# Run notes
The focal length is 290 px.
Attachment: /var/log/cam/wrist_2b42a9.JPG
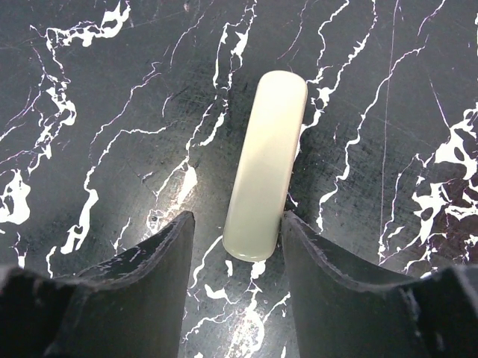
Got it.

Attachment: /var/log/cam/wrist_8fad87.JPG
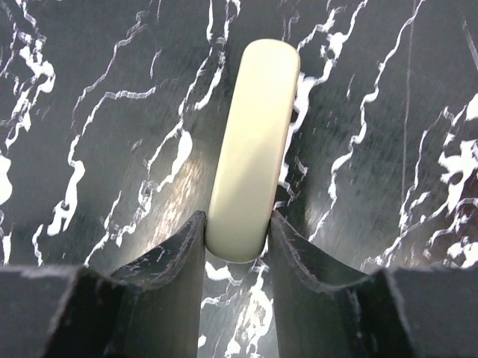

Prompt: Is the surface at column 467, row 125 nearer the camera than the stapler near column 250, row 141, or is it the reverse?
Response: stapler near column 250, row 141

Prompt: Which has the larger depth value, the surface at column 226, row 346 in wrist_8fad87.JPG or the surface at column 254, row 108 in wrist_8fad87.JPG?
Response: surface at column 226, row 346 in wrist_8fad87.JPG

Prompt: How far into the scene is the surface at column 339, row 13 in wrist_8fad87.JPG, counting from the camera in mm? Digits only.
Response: 163

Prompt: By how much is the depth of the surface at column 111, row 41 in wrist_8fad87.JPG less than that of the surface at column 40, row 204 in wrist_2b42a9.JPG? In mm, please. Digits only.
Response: 34

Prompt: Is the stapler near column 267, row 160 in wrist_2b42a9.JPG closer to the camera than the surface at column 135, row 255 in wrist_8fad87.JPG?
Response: yes

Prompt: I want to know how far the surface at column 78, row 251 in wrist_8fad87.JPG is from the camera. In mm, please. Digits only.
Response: 192

